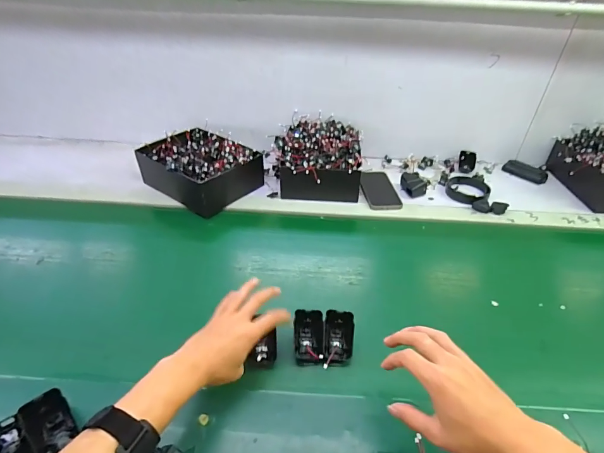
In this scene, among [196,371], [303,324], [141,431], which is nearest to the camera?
[141,431]

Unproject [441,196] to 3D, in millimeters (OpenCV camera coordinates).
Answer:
(341, -73, 843)

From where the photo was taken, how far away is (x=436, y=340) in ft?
1.210

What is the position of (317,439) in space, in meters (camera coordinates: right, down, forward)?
(0.019, 0.254, 0.421)

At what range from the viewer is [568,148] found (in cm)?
87.1

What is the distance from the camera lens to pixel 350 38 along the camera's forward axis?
35.54 inches

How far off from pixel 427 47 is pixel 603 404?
116.7cm

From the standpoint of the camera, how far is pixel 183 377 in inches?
15.10

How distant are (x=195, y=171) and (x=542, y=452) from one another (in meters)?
0.717

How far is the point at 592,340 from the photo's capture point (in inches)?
41.10

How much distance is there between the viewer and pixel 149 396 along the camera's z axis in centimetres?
35.8

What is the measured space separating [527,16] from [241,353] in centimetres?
92.7

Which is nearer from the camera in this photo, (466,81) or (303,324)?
(303,324)

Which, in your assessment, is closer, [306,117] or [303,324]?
[303,324]

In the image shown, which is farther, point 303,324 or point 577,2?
point 577,2

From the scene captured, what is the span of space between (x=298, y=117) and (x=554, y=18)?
62.1 centimetres

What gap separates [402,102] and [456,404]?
2.719 feet

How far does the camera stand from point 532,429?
0.936 feet

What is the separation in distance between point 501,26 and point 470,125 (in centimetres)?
23.1

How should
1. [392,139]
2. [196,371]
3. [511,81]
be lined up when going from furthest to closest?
[392,139], [511,81], [196,371]

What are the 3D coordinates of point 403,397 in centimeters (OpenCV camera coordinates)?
(14.3, 23.8, 48.7)

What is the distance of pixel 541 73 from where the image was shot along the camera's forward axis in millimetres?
831

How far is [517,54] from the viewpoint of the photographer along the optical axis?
2.692ft
